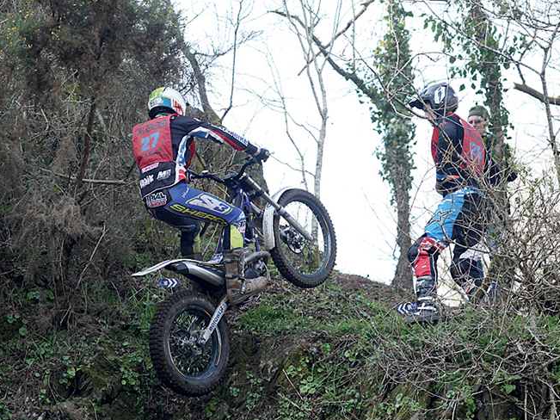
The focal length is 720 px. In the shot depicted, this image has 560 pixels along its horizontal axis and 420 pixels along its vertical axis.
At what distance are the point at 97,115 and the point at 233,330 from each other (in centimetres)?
352

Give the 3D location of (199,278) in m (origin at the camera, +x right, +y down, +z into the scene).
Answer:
(-0.83, 0.70, 7.32)

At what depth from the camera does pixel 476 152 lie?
775 centimetres

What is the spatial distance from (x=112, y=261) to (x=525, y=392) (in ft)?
17.0

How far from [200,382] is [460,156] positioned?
3366mm

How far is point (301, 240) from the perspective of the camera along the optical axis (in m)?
8.33

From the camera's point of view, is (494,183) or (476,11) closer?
(494,183)

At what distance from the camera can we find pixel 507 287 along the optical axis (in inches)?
263

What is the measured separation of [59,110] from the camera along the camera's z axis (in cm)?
833

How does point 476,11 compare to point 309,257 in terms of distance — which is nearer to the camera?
point 309,257

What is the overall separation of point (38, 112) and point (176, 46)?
1.91m

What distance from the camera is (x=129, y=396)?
25.5 ft

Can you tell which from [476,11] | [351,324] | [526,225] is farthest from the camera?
[476,11]

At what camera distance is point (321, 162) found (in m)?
17.6

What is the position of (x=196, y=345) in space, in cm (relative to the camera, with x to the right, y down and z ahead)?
(-84, 137, 722)

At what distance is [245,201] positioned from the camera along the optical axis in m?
7.96

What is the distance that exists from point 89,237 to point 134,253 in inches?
41.4

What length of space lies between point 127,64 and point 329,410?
15.7 ft

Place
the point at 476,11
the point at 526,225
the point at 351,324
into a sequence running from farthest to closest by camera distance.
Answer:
the point at 476,11, the point at 351,324, the point at 526,225

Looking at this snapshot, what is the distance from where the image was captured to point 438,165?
7.71m

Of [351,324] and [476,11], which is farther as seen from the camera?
[476,11]

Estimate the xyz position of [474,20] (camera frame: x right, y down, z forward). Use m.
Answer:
(3.28, -3.21, 12.43)

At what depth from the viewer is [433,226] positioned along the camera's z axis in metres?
7.76
